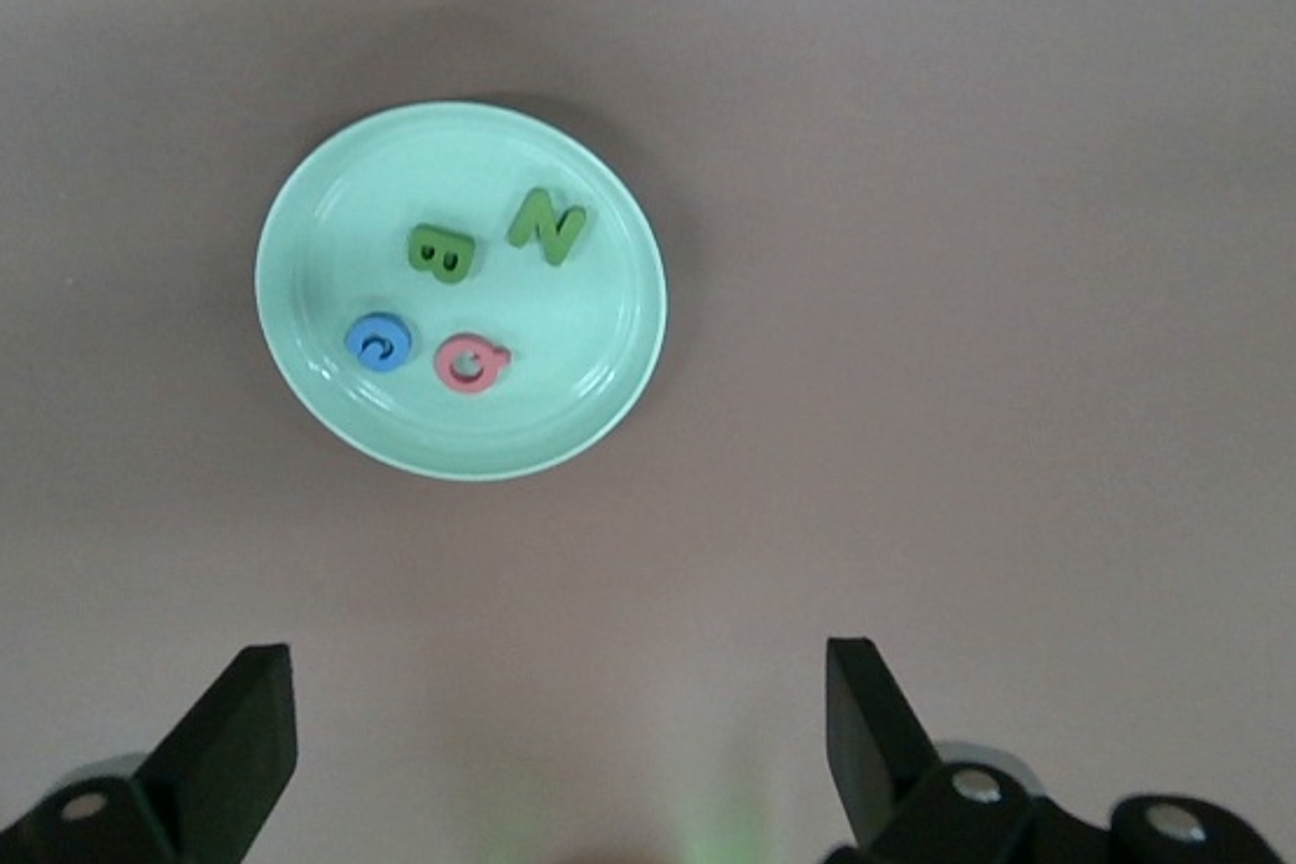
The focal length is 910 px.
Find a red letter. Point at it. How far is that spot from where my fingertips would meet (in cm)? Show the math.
Where the fingertips would meet: pixel (560, 657), depth ≈ 16.4 cm
Red letter: pixel (472, 365), depth ≈ 47.3 cm
Ahead = object depth - fingertip depth = 47.3 - 16.4 = 30.9 cm
Right of the fingertips ≈ -6.6 cm
Down from the fingertips ≈ -4.0 cm
Total distance = sqrt(ahead^2 + right^2 + down^2) = sqrt(30.9^2 + (-6.6)^2 + (-4.0)^2) = 31.8 cm
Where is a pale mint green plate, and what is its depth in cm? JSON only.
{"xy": [323, 230], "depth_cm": 44.1}
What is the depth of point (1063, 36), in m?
0.41
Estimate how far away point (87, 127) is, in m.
0.42
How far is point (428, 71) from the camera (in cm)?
41.6
